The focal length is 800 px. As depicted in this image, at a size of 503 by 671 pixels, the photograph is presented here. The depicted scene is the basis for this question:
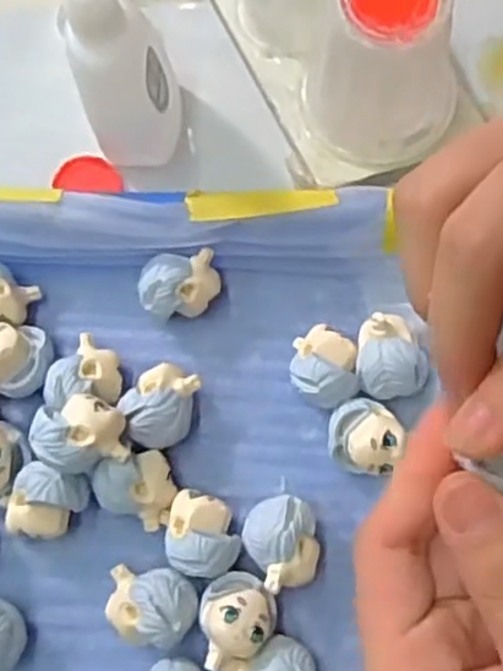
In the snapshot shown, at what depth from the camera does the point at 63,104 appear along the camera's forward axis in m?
0.313

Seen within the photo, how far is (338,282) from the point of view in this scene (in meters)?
0.290

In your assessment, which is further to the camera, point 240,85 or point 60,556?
point 240,85

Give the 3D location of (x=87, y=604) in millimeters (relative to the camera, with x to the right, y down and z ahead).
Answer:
(-54, 89, 271)

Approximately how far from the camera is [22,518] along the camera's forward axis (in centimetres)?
26.2

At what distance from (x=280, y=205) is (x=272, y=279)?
33mm

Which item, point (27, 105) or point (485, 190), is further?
point (27, 105)

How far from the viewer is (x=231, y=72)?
31.5 cm

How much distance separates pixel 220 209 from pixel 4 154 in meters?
0.096

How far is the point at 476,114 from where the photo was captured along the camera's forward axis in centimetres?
29.7

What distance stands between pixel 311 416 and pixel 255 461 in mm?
25

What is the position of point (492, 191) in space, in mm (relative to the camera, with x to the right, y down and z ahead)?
(50, -30, 160)

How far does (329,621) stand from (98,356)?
0.385ft

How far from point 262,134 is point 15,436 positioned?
0.143 metres

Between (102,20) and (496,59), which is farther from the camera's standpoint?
(496,59)

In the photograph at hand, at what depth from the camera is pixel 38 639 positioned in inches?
10.61

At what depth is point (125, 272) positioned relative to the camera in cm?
29.6

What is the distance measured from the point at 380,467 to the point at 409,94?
0.136 meters

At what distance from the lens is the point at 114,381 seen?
0.274 metres

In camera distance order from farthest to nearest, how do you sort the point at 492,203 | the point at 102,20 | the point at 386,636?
1. the point at 102,20
2. the point at 386,636
3. the point at 492,203

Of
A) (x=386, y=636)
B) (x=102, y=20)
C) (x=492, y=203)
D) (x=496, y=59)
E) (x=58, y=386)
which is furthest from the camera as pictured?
(x=496, y=59)

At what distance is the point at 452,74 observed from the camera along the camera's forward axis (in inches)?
11.78

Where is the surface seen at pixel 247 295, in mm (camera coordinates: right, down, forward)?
(-1, -15, 292)
